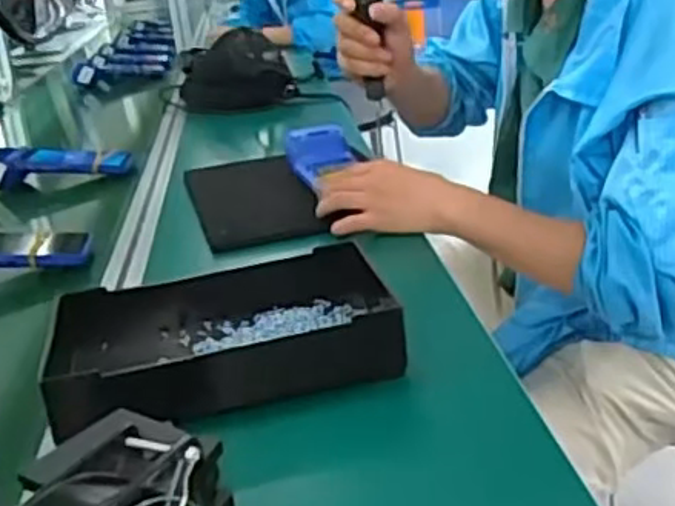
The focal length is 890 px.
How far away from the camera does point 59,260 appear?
0.975 metres

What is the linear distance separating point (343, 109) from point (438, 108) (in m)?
0.464

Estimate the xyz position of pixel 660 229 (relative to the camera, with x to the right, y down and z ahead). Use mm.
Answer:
(303, -22, 822)

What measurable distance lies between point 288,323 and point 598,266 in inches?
12.03

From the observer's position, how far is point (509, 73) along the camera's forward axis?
1.138 m

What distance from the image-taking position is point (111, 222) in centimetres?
133.4

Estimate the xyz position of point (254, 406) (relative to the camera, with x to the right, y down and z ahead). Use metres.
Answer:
(-0.058, 0.108, 0.653)

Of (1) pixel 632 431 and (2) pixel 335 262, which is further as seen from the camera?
(1) pixel 632 431

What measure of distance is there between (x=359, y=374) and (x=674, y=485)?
1067 mm

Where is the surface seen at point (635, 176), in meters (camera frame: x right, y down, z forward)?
(0.289, -0.074, 0.844)

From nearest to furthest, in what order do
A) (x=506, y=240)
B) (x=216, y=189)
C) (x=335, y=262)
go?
(x=335, y=262), (x=506, y=240), (x=216, y=189)

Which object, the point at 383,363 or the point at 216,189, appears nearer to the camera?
the point at 383,363

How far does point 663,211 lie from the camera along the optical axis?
0.819 metres

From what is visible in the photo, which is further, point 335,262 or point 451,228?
point 451,228

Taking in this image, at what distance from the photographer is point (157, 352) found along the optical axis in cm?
76.8

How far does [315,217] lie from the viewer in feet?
3.323

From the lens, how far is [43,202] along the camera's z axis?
4.354ft

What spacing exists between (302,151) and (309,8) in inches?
52.34

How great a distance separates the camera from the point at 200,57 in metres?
1.689

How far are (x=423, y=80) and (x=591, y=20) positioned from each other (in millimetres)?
301

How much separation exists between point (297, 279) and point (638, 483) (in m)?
1.006

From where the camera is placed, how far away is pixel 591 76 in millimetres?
881

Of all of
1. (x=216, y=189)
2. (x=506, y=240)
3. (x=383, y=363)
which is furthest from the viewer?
(x=216, y=189)
